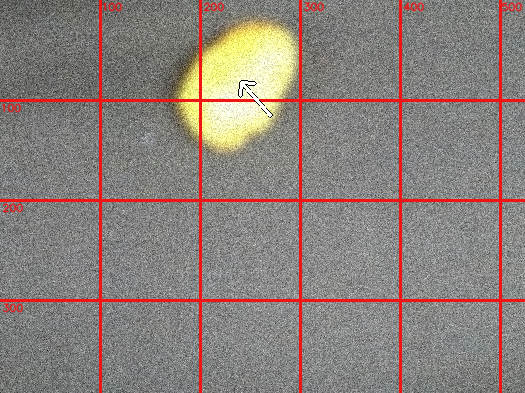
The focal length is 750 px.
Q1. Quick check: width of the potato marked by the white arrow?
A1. Approx. 0.065 metres

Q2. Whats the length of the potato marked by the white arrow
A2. Approx. 0.092 metres

